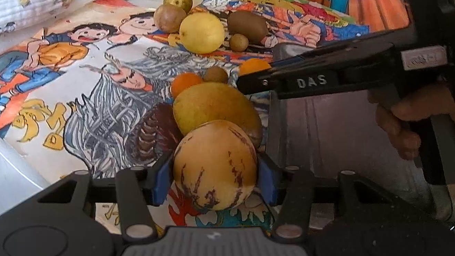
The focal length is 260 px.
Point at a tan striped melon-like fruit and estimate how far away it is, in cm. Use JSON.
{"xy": [215, 160], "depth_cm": 12.1}
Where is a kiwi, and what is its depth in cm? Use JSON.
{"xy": [245, 23], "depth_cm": 36.6}
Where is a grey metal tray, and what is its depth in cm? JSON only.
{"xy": [331, 133], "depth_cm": 23.7}
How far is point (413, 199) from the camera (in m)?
0.17
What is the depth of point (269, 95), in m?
0.27
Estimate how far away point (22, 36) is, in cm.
28.7
